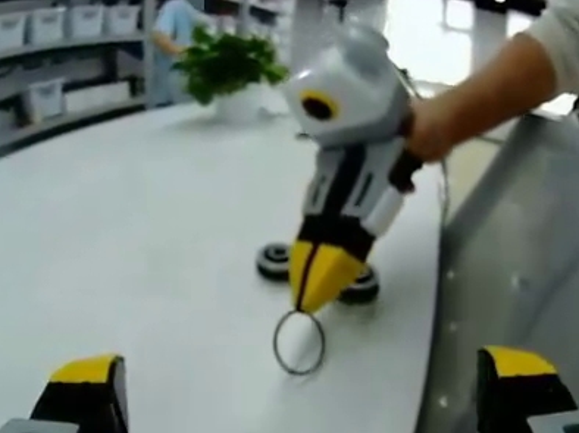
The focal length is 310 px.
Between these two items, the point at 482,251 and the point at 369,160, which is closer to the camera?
the point at 369,160

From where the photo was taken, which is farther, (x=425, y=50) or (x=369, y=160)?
(x=425, y=50)

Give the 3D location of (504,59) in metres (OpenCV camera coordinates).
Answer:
(0.221, -0.162, 0.235)

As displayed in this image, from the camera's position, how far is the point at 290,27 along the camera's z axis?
164.74 inches

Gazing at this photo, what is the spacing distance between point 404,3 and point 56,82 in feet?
16.245

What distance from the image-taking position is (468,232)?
1.106 feet

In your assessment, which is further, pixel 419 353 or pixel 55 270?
pixel 55 270

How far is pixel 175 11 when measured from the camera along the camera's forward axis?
1.504 metres

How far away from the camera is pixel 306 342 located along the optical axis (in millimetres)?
218

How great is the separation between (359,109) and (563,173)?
201 mm

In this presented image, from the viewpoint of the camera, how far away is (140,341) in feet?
0.672

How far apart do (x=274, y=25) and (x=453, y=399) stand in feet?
15.657

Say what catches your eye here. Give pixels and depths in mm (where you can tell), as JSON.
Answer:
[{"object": "ring", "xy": [275, 344]}, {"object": "wheel", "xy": [274, 264], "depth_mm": 274}]

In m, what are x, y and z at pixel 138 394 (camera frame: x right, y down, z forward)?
(-0.100, 0.117, 0.164)

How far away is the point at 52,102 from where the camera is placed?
1.716 meters

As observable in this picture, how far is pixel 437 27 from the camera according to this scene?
3922mm

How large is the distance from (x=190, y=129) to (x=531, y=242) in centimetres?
87.4

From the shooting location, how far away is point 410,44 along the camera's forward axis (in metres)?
4.181
